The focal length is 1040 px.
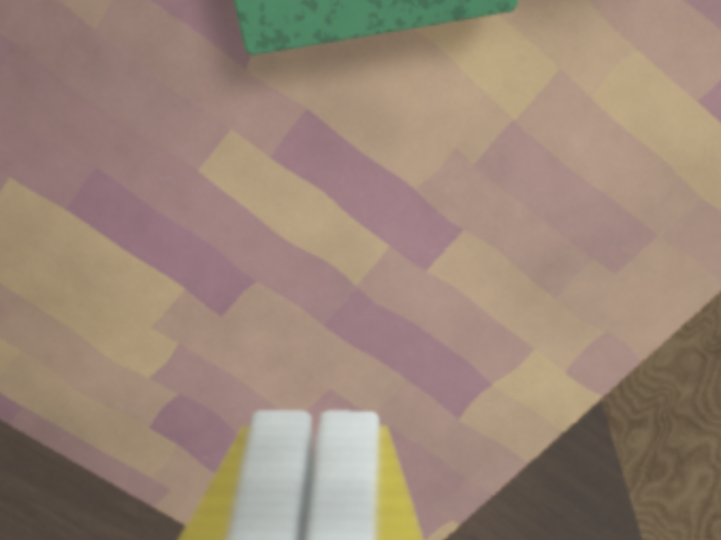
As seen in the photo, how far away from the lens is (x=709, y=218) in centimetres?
41.4

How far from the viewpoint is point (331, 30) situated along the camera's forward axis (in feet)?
1.12

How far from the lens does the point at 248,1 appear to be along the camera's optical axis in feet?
1.11

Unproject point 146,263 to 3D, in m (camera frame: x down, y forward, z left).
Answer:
(-0.002, 0.430, 0.088)

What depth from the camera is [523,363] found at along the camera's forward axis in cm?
44.8

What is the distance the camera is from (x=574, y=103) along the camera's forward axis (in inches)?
15.49

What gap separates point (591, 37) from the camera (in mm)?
382

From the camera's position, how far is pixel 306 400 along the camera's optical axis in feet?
1.51

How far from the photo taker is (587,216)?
1.360 ft

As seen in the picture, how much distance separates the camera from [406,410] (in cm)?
46.1
